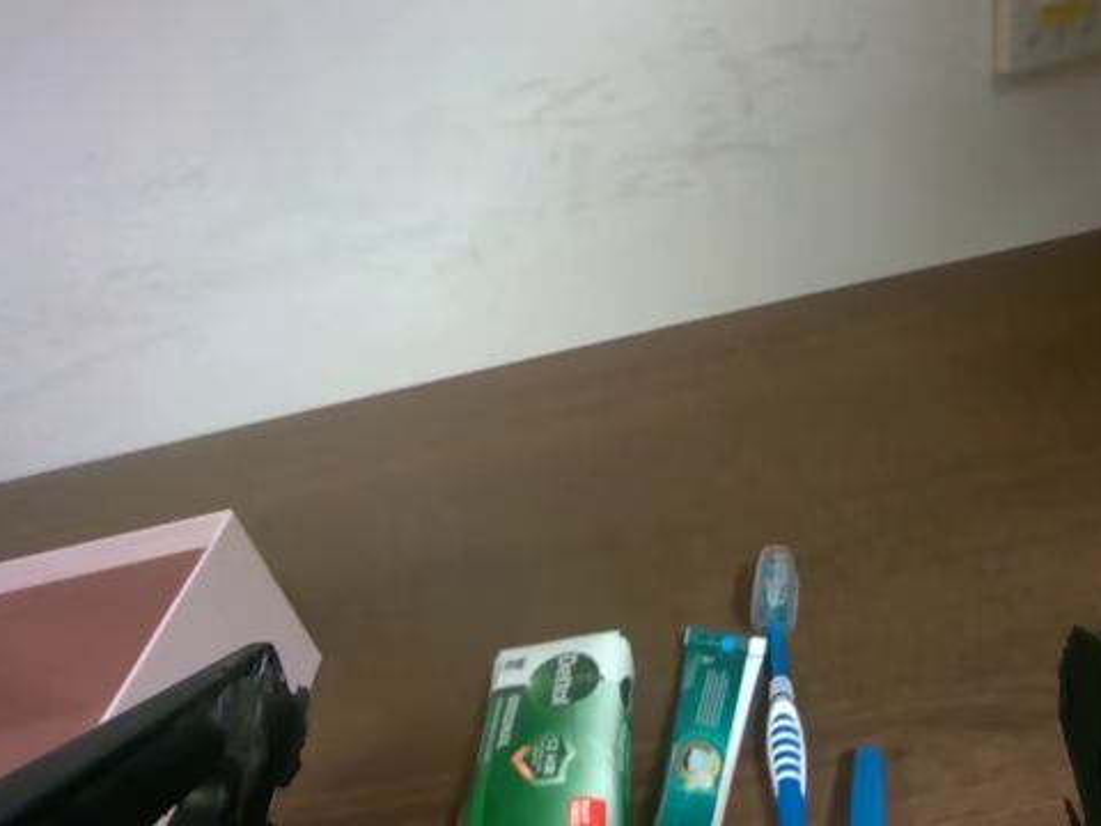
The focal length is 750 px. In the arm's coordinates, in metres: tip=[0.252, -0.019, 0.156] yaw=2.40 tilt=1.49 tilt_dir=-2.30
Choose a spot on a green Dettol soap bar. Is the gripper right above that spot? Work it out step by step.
Green Dettol soap bar: at (551, 781)
Going straight down, the gripper lands: below the image
Offset right in the image ≈ -0.060 m
Offset up in the image ≈ 0.086 m
Image right, in the arm's axes = (cos(yaw), sin(yaw)) = (cos(2.40), sin(2.40)) = (-0.737, 0.675)
Image up, in the arm's axes = (-sin(yaw), cos(yaw)) = (-0.675, -0.737)
Move = offset right × image right + offset up × image up = -0.060 × (-0.737, 0.675) + 0.086 × (-0.675, -0.737) = (-0.014, -0.104) m
New position = tip + move = (0.252, -0.019) + (-0.014, -0.104) = (0.238, -0.123) m
Length of the move = √((-0.014)² + (-0.104)²) = 0.105 m
Lined up (within 0.02 m)? 0.105 ≥ 0.02, so no
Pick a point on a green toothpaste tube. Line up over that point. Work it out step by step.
Green toothpaste tube: at (721, 664)
Going straight down, the gripper lands: below the image
Offset right in the image ≈ -0.002 m
Offset up in the image ≈ 0.142 m
Image right, in the arm's axes = (cos(yaw), sin(yaw)) = (cos(2.40), sin(2.40)) = (-0.737, 0.675)
Image up, in the arm's axes = (-sin(yaw), cos(yaw)) = (-0.675, -0.737)
Move = offset right × image right + offset up × image up = -0.002 × (-0.737, 0.675) + 0.142 × (-0.675, -0.737) = (-0.094, -0.106) m
New position = tip + move = (0.252, -0.019) + (-0.094, -0.106) = (0.158, -0.125) m
Length of the move = √((-0.094)² + (-0.106)²) = 0.142 m
Lined up to begin with (within 0.02 m)? 0.142 ≥ 0.02, so no
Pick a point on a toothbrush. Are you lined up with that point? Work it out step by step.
Toothbrush: at (776, 581)
Going straight down, the gripper lands: below the image
Offset right in the image ≈ 0.025 m
Offset up in the image ≈ 0.172 m
Image right, in the arm's axes = (cos(yaw), sin(yaw)) = (cos(2.40), sin(2.40)) = (-0.737, 0.675)
Image up, in the arm's axes = (-sin(yaw), cos(yaw)) = (-0.675, -0.737)
Move = offset right × image right + offset up × image up = 0.025 × (-0.737, 0.675) + 0.172 × (-0.675, -0.737) = (-0.135, -0.110) m
New position = tip + move = (0.252, -0.019) + (-0.135, -0.110) = (0.117, -0.129) m
Length of the move = √((-0.135)² + (-0.110)²) = 0.174 m
Lined up (within 0.02 m)? 0.174 ≥ 0.02, so no
